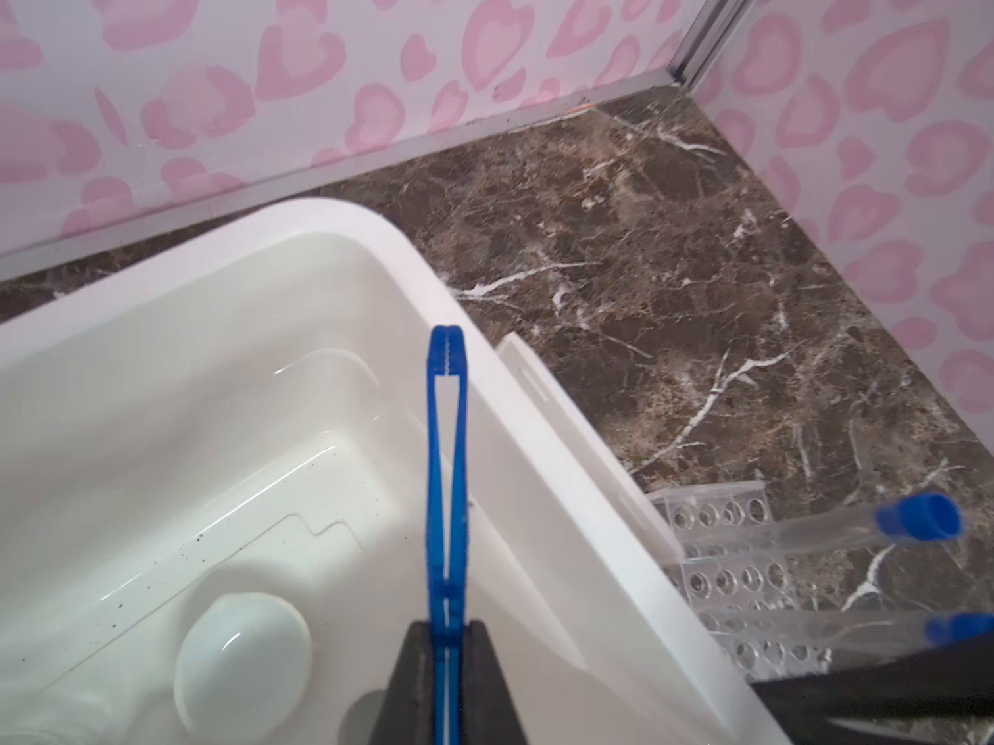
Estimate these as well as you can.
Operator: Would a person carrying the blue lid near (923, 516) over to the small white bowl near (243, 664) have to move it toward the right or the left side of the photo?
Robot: left
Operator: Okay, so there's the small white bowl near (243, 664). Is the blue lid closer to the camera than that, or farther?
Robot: closer
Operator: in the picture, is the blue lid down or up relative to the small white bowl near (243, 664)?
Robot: up
